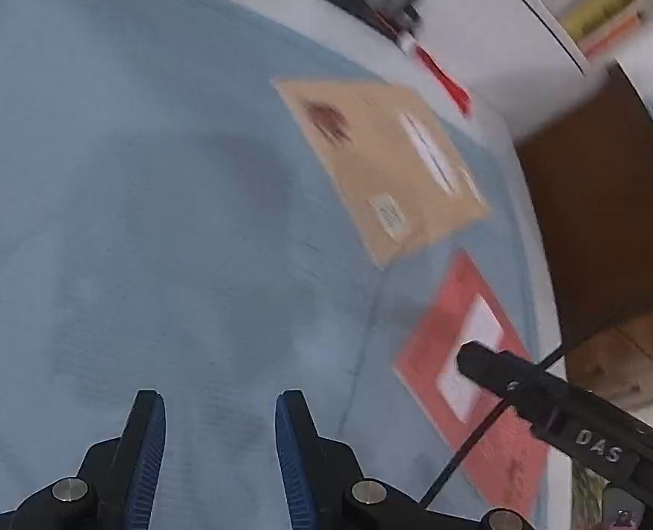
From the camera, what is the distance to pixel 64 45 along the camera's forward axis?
23.1cm

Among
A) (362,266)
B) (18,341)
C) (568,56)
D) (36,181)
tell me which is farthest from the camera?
(568,56)

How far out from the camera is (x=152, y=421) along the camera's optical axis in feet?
0.319

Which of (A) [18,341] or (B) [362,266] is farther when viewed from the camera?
(B) [362,266]

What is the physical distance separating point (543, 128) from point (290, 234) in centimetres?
65.8

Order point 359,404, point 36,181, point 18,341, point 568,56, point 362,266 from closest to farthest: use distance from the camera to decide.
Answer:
point 18,341 → point 36,181 → point 359,404 → point 362,266 → point 568,56

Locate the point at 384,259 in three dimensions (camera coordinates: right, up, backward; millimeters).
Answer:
(43, 4, -336)

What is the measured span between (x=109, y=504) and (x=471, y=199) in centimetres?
46.4

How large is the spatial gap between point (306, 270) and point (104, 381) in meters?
0.140

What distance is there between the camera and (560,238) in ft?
2.185

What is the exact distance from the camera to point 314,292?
11.02 inches

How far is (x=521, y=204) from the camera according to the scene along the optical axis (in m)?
0.608

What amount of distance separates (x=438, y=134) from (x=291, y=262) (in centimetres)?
29.4

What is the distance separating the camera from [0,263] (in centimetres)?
16.7

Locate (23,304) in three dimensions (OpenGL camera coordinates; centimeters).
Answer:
(-13.0, -1.6, -16.8)

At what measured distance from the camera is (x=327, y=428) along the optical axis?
0.248m

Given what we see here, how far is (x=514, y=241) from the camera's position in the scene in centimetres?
51.6

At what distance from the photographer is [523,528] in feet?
0.227

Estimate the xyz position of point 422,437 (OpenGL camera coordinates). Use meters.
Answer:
(0.070, -0.114, -0.296)

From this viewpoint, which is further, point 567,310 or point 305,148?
point 567,310

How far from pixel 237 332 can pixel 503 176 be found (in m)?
0.479

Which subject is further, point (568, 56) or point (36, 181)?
point (568, 56)

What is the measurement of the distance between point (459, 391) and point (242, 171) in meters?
0.229
